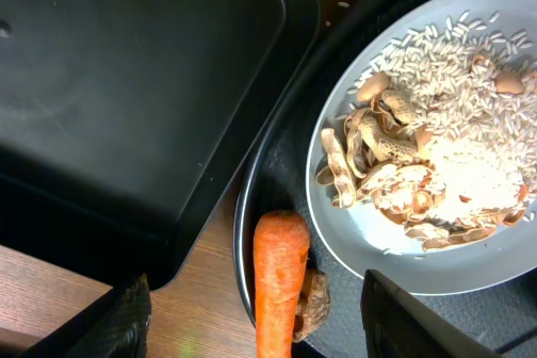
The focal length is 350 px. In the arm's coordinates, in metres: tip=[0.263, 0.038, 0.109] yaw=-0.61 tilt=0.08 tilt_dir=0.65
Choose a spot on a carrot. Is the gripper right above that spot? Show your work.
Carrot: at (282, 236)
Where the gripper would land: (252, 160)
Error right in the image ≈ 0.016 m
Error up in the image ≈ -0.041 m
Image right, in the arm's axes = (cos(yaw), sin(yaw)) = (cos(-0.61), sin(-0.61)) = (0.820, -0.573)
Image up, in the arm's axes = (-sin(yaw), cos(yaw)) = (0.573, 0.820)
Move = error right × image right + error up × image up = 0.016 × (0.820, -0.573) + (-0.041) × (0.573, 0.820) = (-0.010, -0.043) m
Goal = tip + move = (0.263, 0.038) + (-0.010, -0.043) = (0.253, -0.005) m
Distance to move = √((-0.010)² + (-0.043)²) = 0.044 m
Lined up (within 0.02 m)? 0.044 ≥ 0.02, so no
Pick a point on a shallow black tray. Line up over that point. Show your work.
Shallow black tray: at (102, 80)
Where the gripper would land: (252, 160)
Error right in the image ≈ -0.080 m
Error up in the image ≈ 0.042 m
Image right, in the arm's axes = (cos(yaw), sin(yaw)) = (cos(-0.61), sin(-0.61)) = (0.820, -0.573)
Image up, in the arm's axes = (-sin(yaw), cos(yaw)) = (0.573, 0.820)
Move = error right × image right + error up × image up = -0.080 × (0.820, -0.573) + 0.042 × (0.573, 0.820) = (-0.042, 0.080) m
Goal = tip + move = (0.263, 0.038) + (-0.042, 0.080) = (0.221, 0.118) m
Distance to move = √((-0.042)² + 0.080²) = 0.090 m
Lined up before moving (within 0.02 m)? 0.090 ≥ 0.02, so no
